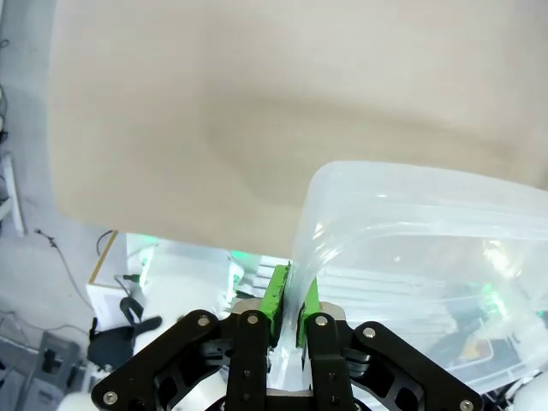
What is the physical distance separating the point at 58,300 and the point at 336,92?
7.053 ft

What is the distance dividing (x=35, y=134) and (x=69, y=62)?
4.095 feet

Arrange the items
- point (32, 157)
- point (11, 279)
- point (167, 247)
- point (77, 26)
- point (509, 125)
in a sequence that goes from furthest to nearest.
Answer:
1. point (11, 279)
2. point (32, 157)
3. point (167, 247)
4. point (509, 125)
5. point (77, 26)

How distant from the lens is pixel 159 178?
30.3cm

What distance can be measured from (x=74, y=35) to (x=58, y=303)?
2076 millimetres

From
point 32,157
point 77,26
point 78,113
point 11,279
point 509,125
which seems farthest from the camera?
point 11,279

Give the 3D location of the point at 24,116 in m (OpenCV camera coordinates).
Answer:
(-1.125, -0.420, 1.028)

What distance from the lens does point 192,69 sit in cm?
24.6

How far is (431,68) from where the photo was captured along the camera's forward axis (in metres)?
0.25

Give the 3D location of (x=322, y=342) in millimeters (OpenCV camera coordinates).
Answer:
(16, 44, 97)

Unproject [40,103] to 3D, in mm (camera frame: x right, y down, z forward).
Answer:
(-1002, -459, 1008)

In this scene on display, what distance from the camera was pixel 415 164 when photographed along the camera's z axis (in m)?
0.31

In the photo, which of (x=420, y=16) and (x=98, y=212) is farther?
(x=98, y=212)

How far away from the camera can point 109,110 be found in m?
0.26

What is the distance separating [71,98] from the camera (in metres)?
0.25

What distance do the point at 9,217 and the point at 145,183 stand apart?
1.68 meters

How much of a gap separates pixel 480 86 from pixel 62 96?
43.0 cm

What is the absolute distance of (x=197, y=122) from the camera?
0.899 feet

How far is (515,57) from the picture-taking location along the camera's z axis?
238 mm

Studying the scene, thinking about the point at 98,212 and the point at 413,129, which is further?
the point at 98,212

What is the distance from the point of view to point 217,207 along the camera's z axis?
327mm

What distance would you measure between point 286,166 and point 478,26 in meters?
0.25

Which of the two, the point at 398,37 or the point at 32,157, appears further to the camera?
the point at 32,157
